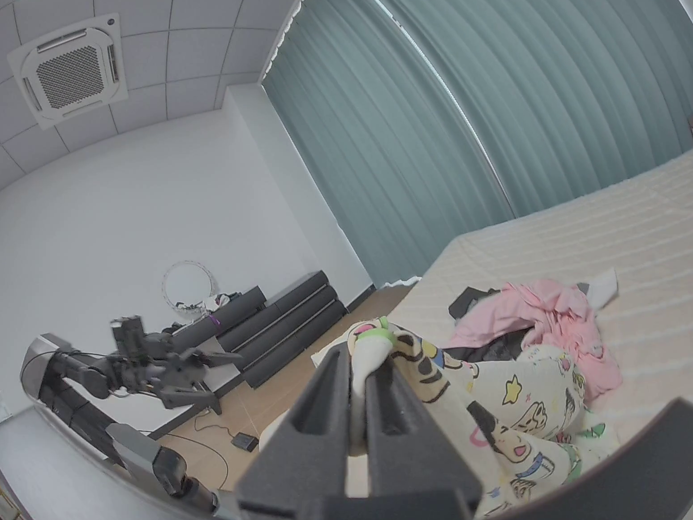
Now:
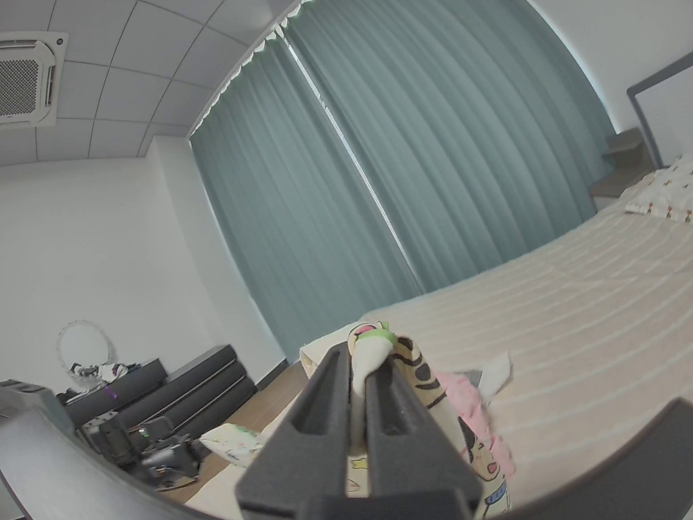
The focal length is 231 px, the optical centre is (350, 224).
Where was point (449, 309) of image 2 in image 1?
[548, 230]
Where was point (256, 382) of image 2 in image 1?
[345, 305]
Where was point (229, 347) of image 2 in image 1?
[321, 272]
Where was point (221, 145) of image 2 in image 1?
[295, 83]
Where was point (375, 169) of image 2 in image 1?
[463, 86]
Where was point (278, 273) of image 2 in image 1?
[365, 201]
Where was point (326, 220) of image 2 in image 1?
[414, 143]
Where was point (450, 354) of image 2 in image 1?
[552, 271]
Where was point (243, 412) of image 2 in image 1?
[333, 332]
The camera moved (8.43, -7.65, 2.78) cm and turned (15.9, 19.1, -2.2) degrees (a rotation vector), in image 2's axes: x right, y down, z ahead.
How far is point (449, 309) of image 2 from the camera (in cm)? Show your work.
Match in image 1: (548, 230)
Lens distortion: too large to triangulate
Depth by eye ~ 93.6 cm
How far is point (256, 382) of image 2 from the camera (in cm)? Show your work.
Match in image 1: (345, 305)
Lens distortion: too large to triangulate
Depth by eye ~ 186.9 cm
